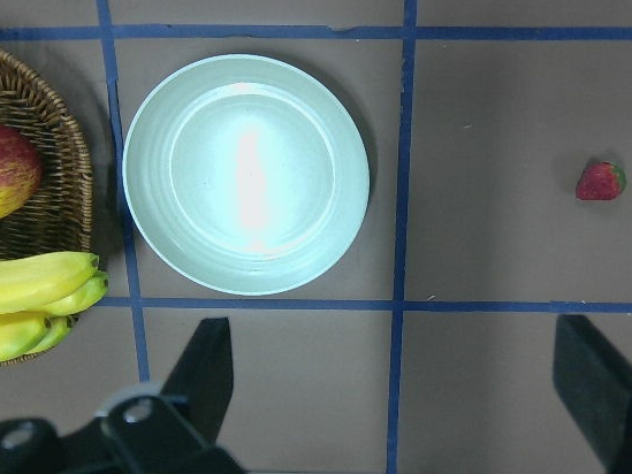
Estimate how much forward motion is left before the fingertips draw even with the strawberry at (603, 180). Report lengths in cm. About 27.8 cm.
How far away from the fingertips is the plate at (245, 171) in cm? About 31.2 cm.
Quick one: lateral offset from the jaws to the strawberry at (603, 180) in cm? About 18.1 cm to the right, I think.
